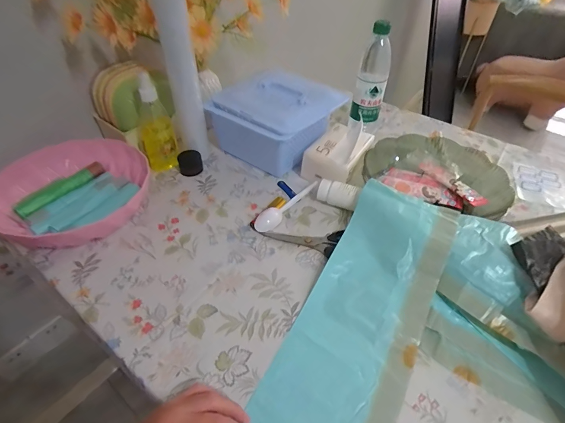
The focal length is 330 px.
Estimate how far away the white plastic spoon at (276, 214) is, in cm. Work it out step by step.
Edge pixels: (262, 232), (314, 181)
Real size parallel to the image plane: about 12.8 cm
Apparent size = sqrt((314 - 262)^2 + (232 - 181)^2) = 73 px
Distance = focal length * real size / apparent size = 330 * 12.8 / 73 = 57.9 cm
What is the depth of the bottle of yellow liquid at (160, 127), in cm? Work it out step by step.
Edge pixels: (140, 72), (166, 170)
Real size parallel to the image plane: about 19.1 cm
Apparent size = sqrt((166 - 140)^2 + (170 - 72)^2) = 101 px
Distance = focal length * real size / apparent size = 330 * 19.1 / 101 = 62.4 cm
